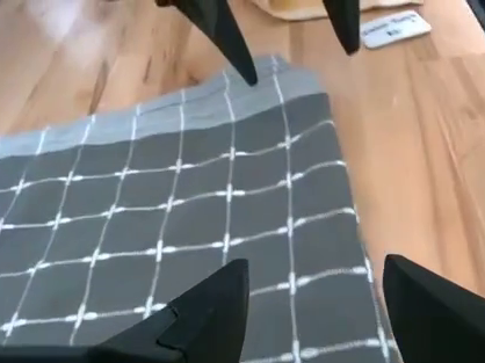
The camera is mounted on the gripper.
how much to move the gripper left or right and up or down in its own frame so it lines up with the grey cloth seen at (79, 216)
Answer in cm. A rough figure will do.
You'd move 14 cm to the left and 3 cm down.
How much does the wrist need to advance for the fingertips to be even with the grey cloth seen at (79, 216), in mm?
122 mm or so.
